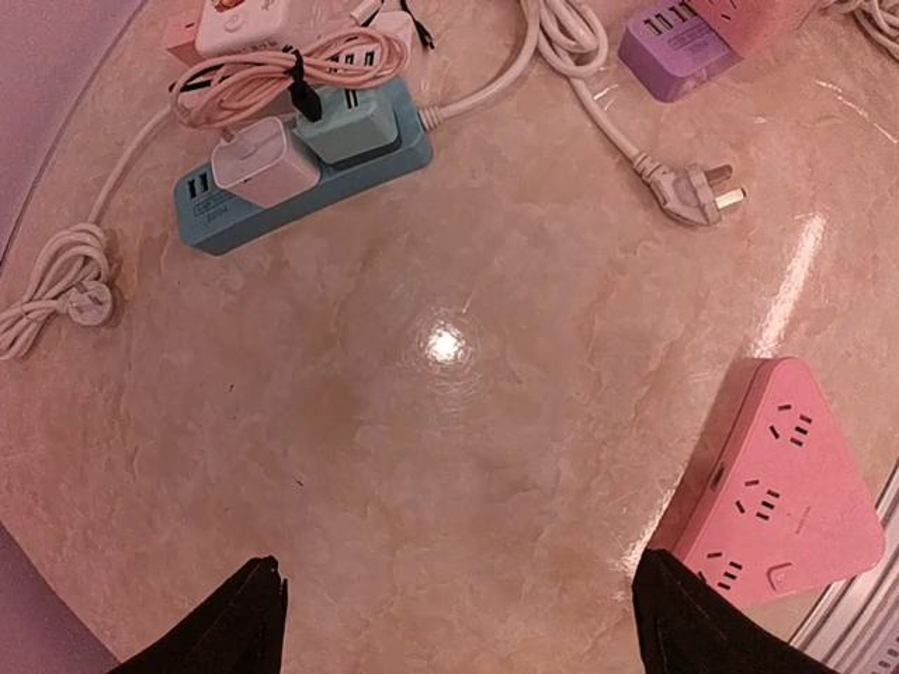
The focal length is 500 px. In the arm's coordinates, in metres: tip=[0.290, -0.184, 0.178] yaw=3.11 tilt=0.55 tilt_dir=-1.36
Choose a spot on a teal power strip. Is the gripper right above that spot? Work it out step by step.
Teal power strip: pixel (217, 221)
Going straight down, the gripper lands at: (501, 453)
Gap right in the picture ~ -0.157 m
Gap up in the picture ~ 0.134 m
Picture right, in the arm's axes = (cos(yaw), sin(yaw)) = (cos(3.11), sin(3.11)) = (-1.000, 0.032)
Picture up, in the arm's axes = (-sin(yaw), cos(yaw)) = (-0.032, -1.000)
Move = gap right * picture right + gap up * picture up = -0.157 * (-1.000, 0.032) + 0.134 * (-0.032, -1.000) = (0.153, -0.139) m
New position = tip + move = (0.290, -0.184) + (0.153, -0.139) = (0.443, -0.323) m
Length of the move = sqrt(0.153**2 + (-0.139)**2) = 0.207 m
Lined up (within 0.02 m)? 0.207 >= 0.02, so no
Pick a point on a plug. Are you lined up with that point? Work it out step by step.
Plug: pixel (684, 195)
Going straight down, the gripper lands at: (501, 453)
Gap right in the picture ~ 0.103 m
Gap up in the picture ~ 0.132 m
Picture right, in the arm's axes = (cos(yaw), sin(yaw)) = (cos(3.11), sin(3.11)) = (-1.000, 0.032)
Picture up, in the arm's axes = (-sin(yaw), cos(yaw)) = (-0.032, -1.000)
Move = gap right * picture right + gap up * picture up = 0.103 * (-1.000, 0.032) + 0.132 * (-0.032, -1.000) = (-0.107, -0.129) m
New position = tip + move = (0.290, -0.184) + (-0.107, -0.129) = (0.183, -0.313) m
Length of the move = sqrt((-0.107)**2 + (-0.129)**2) = 0.168 m
Lined up (within 0.02 m)? 0.168 >= 0.02, so no
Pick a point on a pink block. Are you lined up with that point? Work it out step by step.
Pink block: pixel (784, 523)
Going straight down, the gripper lands at: (501, 453)
Gap right in the picture ~ 0.150 m
Gap up in the picture ~ -0.039 m
Picture right, in the arm's axes = (cos(yaw), sin(yaw)) = (cos(3.11), sin(3.11)) = (-1.000, 0.032)
Picture up, in the arm's axes = (-sin(yaw), cos(yaw)) = (-0.032, -1.000)
Move = gap right * picture right + gap up * picture up = 0.150 * (-1.000, 0.032) + (-0.039) * (-0.032, -1.000) = (-0.149, 0.044) m
New position = tip + move = (0.290, -0.184) + (-0.149, 0.044) = (0.141, -0.140) m
Length of the move = sqrt((-0.149)**2 + 0.044**2) = 0.155 m
Lined up (within 0.02 m)? 0.155 >= 0.02, so no
